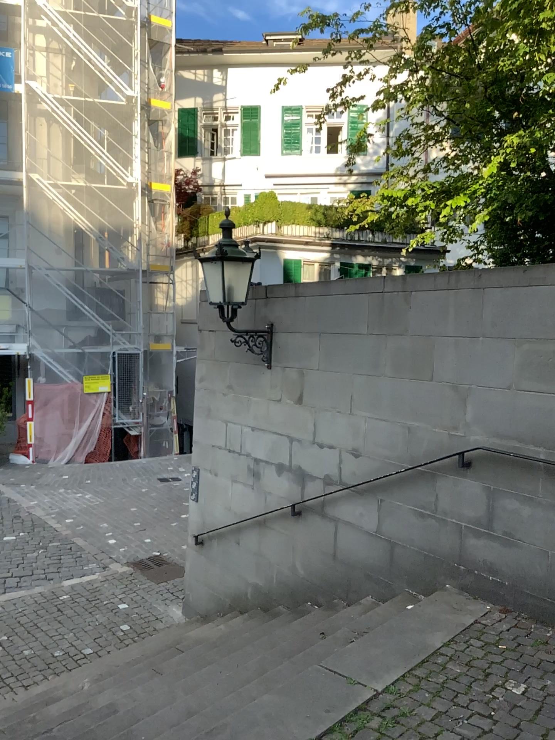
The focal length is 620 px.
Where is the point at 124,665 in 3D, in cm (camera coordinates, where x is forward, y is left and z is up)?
(433, 106, -212)

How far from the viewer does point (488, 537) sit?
12.3ft

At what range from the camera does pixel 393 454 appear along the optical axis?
438 centimetres

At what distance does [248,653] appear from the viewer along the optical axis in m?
3.55

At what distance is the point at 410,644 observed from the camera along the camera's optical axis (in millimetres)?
3297

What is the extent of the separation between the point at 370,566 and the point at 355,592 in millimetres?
224

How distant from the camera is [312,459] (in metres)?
5.00

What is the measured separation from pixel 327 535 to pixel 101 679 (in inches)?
74.6

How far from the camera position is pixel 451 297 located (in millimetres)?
4016

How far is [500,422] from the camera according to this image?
12.2ft

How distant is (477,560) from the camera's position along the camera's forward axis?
12.4 ft

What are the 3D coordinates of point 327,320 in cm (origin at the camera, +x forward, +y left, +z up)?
(490, -40, 32)

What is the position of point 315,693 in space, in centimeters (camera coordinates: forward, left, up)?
(286, -18, -153)

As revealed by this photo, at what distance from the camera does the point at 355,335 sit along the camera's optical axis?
4688 millimetres

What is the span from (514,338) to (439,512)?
1229 millimetres

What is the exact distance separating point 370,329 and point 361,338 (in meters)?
0.10
